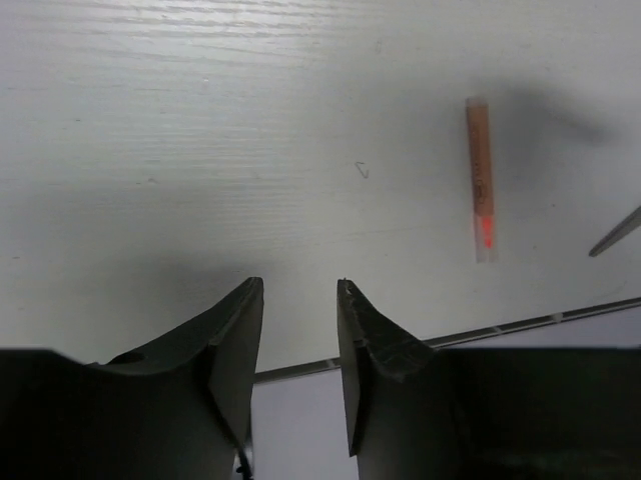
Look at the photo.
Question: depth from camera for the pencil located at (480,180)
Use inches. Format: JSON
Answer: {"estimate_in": 10.5}

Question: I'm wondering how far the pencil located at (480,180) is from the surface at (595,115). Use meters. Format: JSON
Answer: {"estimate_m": 0.106}

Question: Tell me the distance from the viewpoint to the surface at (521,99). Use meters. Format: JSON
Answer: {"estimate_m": 0.258}

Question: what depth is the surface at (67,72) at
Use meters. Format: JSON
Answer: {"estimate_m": 0.177}

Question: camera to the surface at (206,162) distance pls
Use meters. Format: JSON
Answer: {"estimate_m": 0.210}

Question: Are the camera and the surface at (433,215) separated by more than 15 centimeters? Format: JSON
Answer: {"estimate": true}

